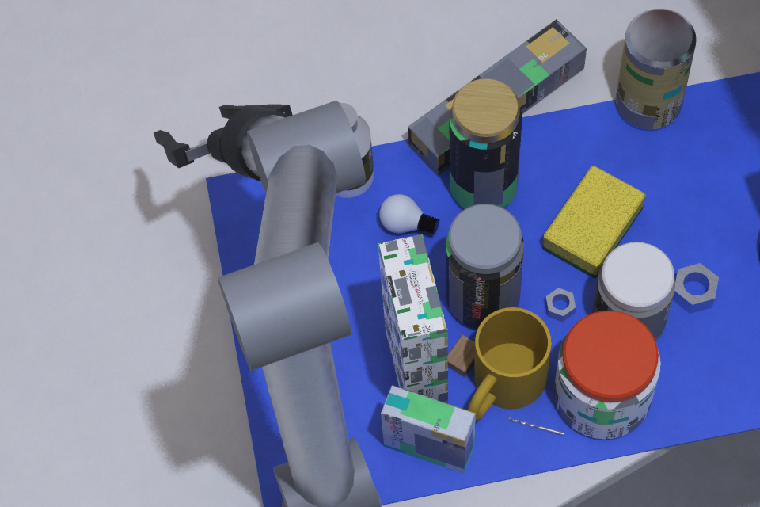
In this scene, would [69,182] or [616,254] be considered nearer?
[616,254]

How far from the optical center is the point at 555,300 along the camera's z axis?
1.667 m

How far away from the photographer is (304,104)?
5.834 feet

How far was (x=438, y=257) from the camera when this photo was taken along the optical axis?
169.3cm

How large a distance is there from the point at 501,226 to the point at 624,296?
0.125 metres

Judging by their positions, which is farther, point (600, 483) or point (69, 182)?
point (69, 182)

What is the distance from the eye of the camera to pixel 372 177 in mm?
1726

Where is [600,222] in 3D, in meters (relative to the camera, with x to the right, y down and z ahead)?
(0.209, -0.030, 1.671)

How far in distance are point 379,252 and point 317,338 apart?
1.008ft

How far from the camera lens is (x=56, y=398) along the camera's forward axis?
1647mm

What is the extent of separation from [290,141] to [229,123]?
0.125m

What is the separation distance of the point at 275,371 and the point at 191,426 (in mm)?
397

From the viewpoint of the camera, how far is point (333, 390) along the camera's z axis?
1309 mm

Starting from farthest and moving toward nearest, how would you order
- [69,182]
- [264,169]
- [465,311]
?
[69,182] → [465,311] → [264,169]

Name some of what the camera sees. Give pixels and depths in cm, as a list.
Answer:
- bulb (405, 215): 167.7 cm
- jar (484, 144): 159.0 cm

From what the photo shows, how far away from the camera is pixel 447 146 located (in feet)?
5.584

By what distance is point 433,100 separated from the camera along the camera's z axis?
5.822 ft

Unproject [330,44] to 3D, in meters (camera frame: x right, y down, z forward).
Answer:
(-0.051, -0.214, 1.808)
